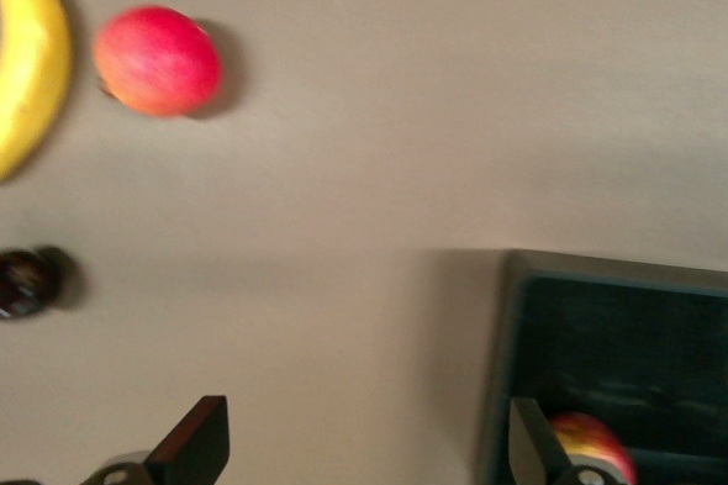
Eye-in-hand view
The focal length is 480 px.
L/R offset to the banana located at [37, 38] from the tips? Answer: 25.7 centimeters to the left or so.
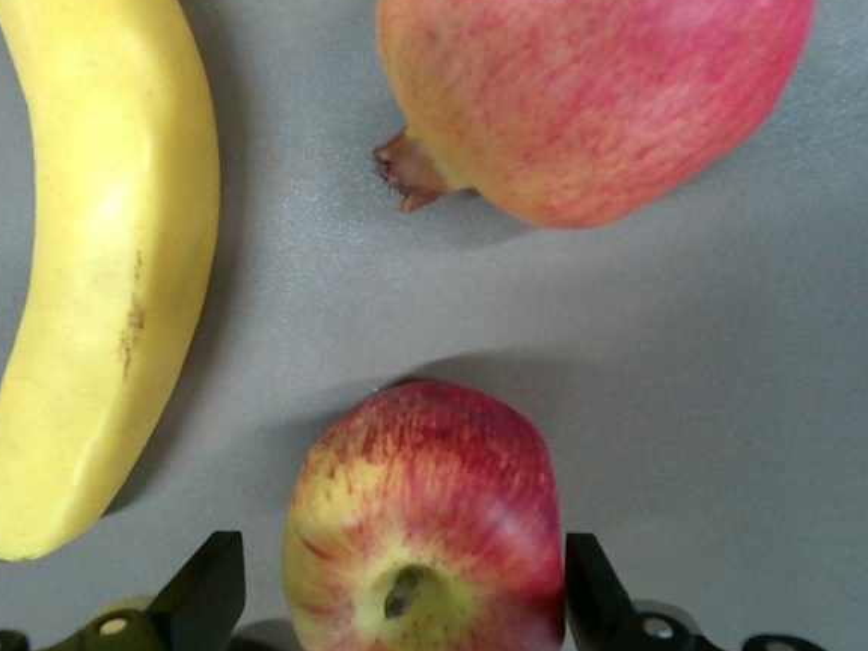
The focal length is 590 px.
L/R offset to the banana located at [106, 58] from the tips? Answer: 6.2 centimeters to the left or so.
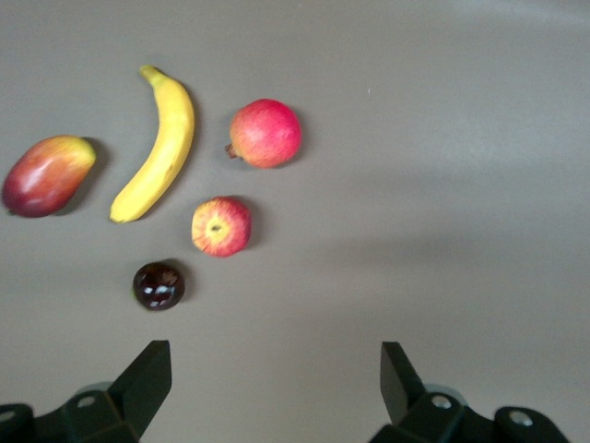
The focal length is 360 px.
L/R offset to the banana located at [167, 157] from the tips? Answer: 14.0 centimeters to the left or so.
